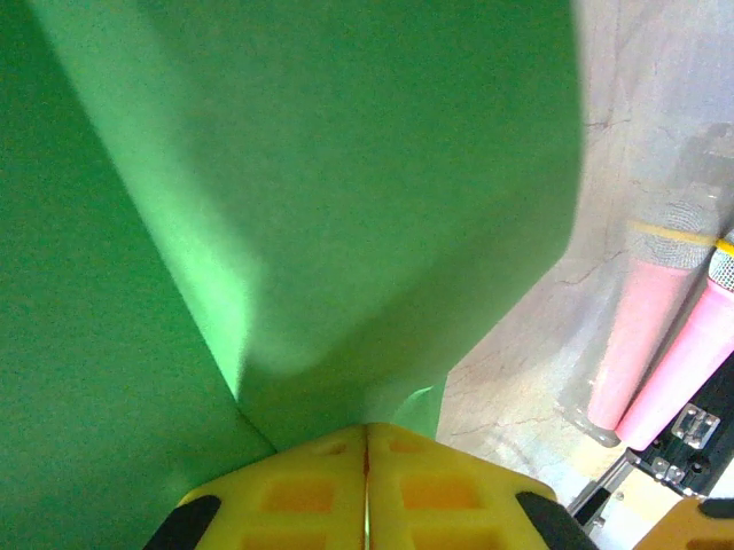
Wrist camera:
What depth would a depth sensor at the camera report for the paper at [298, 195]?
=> 5.6 cm
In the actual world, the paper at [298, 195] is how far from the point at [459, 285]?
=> 4.5 cm
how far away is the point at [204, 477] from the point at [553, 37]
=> 9.2 cm
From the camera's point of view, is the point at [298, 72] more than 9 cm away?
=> no
